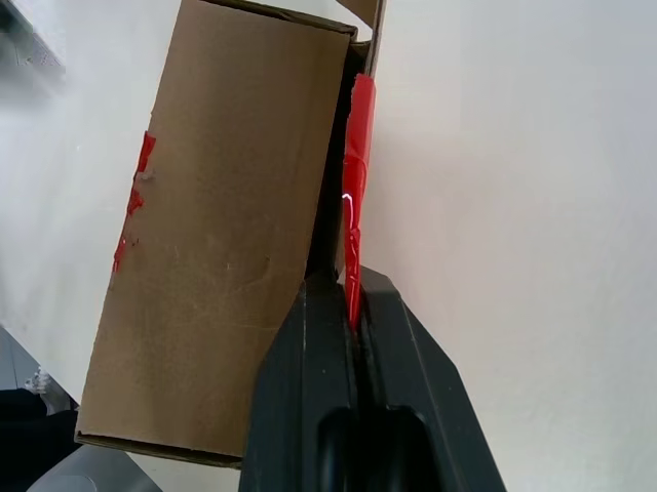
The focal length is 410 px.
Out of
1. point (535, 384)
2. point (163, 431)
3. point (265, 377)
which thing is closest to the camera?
point (265, 377)

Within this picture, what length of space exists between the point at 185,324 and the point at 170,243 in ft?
0.069

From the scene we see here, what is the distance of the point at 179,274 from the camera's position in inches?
4.07

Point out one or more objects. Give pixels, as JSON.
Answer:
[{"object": "red strip", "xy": [356, 205]}]

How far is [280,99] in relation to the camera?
113mm

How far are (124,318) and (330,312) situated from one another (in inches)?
2.33

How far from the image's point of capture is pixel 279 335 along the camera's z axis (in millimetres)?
66

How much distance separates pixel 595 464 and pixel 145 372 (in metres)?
0.168

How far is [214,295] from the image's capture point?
10.2cm

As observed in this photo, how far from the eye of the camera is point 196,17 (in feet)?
0.383

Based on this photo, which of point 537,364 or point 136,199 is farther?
point 537,364

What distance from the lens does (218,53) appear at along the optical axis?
0.115 m

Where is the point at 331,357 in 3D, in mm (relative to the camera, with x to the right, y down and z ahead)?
(1, 17, 61)

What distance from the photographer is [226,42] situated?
0.116 m

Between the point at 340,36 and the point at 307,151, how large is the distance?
0.036 m

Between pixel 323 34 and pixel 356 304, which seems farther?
pixel 323 34

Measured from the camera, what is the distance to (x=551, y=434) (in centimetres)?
16.2

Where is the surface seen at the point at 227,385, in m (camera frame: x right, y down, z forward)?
(-0.022, 0.034, 0.097)
